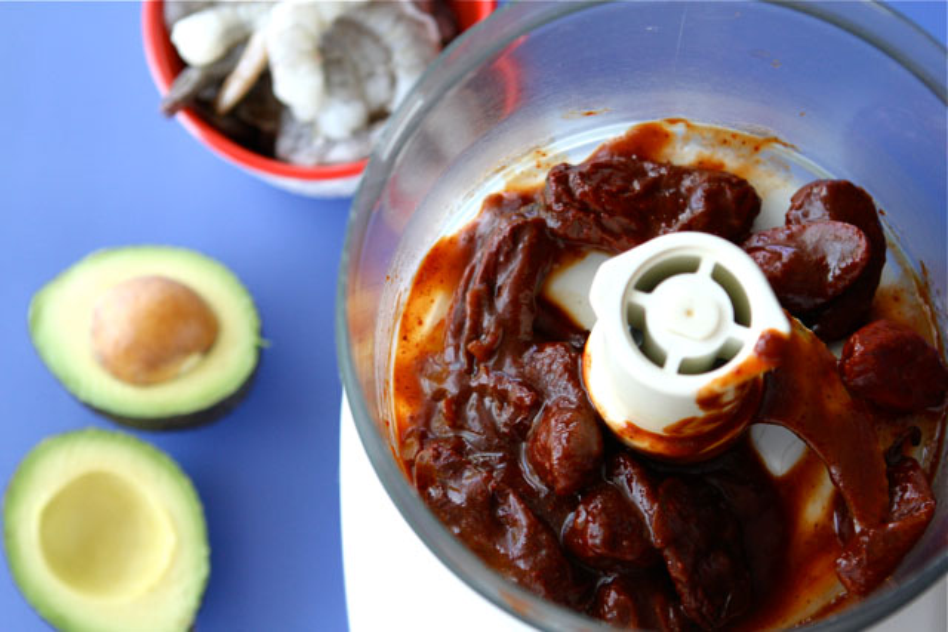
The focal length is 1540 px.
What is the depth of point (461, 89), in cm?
51.5
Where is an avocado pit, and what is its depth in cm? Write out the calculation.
Location: (151, 330)
Edge pixels: (92, 339), (217, 320)
Size in the image = sqrt((217 - 92)**2 + (339 - 320)**2) = 126 px
Real size ~ 4.9 cm
Depth = focal length * real size / size in the image = 1540 * 4.9 / 126 = 59.9 cm
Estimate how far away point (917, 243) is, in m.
0.54
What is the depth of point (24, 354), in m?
0.66
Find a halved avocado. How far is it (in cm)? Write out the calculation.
Location: (148, 335)
Edge pixels: (30, 311), (258, 355)
Size in the image = sqrt((258 - 30)**2 + (355 - 311)**2) = 232 px
Real size ~ 9.2 cm
Depth = focal length * real size / size in the image = 1540 * 9.2 / 232 = 61.1 cm
